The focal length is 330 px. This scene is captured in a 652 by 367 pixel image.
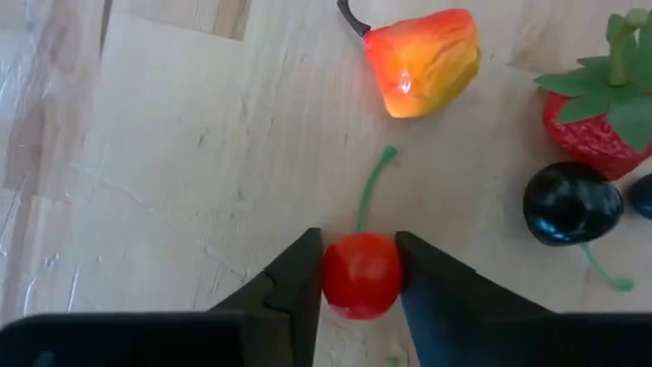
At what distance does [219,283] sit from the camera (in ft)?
0.355

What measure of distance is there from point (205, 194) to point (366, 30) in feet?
0.238

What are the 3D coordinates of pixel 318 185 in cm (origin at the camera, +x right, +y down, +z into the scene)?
(-0.3, -0.1, 10.7)

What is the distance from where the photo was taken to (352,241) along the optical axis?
0.317 ft

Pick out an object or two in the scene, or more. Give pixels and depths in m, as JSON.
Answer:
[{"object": "red cherry", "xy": [363, 275], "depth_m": 0.090}, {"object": "strawberry", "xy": [601, 133], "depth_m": 0.086}]

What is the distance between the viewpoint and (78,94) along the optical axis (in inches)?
4.07

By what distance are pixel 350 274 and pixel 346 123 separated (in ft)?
0.155

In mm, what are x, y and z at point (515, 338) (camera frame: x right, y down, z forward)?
(27, 22, 48)

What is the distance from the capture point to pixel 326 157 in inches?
4.21

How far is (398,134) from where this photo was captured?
107 mm

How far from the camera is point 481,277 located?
0.072 metres

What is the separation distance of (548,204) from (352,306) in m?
0.063

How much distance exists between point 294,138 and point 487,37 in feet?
0.231

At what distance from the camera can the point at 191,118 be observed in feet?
0.344

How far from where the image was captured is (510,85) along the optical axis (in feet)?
0.352
